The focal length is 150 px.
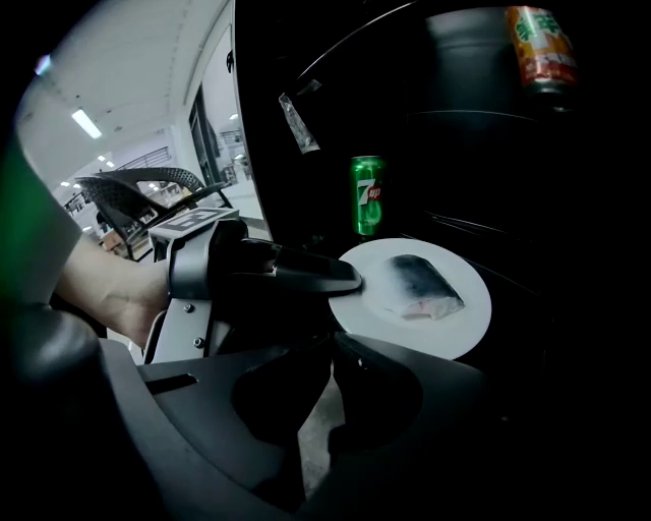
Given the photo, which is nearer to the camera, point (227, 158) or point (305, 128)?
point (305, 128)

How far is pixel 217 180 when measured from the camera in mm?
2135

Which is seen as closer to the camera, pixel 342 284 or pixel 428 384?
pixel 428 384

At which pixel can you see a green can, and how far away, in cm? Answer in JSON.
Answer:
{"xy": [366, 194], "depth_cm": 17.8}

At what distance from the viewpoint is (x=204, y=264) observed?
0.07m

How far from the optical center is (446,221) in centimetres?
24.9

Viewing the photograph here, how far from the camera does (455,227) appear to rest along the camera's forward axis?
0.23 meters

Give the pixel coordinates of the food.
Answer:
(424, 288)

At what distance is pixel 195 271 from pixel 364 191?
0.18 meters

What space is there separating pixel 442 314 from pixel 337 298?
0.268 feet

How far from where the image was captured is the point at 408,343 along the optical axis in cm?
8.7

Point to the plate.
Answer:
(448,327)

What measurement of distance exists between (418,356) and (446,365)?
0.01 meters

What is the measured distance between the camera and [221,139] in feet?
5.07

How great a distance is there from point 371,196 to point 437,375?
180mm

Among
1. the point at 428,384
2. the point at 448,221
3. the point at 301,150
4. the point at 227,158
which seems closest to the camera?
the point at 428,384

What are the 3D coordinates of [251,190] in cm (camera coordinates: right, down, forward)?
(-55.9, -47.1, 93.2)

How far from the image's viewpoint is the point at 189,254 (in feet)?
0.22

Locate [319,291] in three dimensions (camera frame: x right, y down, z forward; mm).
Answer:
(-10, 23, 108)

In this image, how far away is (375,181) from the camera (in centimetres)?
16.6
